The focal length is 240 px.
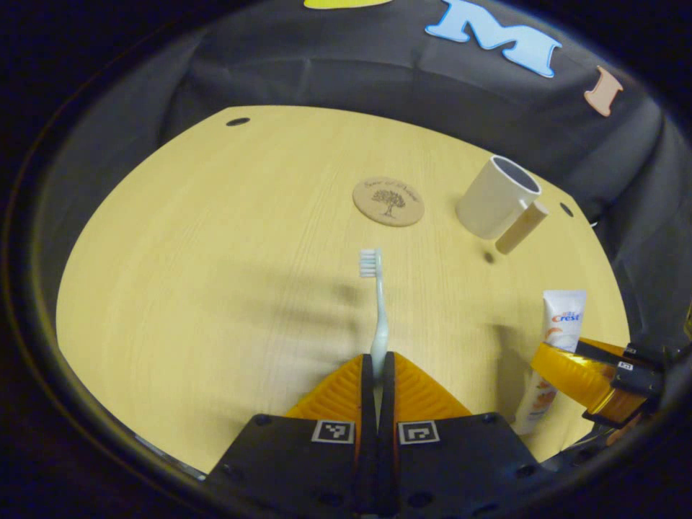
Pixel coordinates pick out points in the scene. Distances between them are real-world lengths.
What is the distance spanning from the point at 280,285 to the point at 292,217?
94 mm

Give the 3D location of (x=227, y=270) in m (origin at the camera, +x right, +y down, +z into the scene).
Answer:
(-0.119, 0.012, 0.209)

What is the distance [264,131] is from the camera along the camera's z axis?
0.388 metres

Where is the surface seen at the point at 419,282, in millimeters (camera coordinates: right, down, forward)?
(75, 26, 227)

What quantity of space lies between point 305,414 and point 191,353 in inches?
5.78

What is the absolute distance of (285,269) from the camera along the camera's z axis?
0.218 metres

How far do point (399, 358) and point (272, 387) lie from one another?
108mm

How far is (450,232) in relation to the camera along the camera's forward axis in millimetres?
276

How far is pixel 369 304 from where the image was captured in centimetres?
20.7

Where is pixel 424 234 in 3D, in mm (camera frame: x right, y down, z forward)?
(94, -35, 266)

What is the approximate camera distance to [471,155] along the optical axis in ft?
1.436

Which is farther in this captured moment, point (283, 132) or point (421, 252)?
point (283, 132)

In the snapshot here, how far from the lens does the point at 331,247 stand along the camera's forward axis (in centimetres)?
23.9

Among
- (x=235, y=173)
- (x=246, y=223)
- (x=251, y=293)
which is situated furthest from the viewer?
(x=235, y=173)

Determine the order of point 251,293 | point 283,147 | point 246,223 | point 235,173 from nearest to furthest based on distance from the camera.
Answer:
1. point 251,293
2. point 246,223
3. point 235,173
4. point 283,147

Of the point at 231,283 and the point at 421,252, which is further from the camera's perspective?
the point at 421,252

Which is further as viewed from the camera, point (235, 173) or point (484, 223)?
point (235, 173)

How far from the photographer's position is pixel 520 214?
0.708 feet

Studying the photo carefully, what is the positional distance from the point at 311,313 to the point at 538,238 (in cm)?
40.0

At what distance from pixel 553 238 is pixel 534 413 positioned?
387mm

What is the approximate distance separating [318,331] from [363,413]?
0.370 ft

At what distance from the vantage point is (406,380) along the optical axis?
0.108 m

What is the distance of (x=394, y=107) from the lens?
0.523 metres
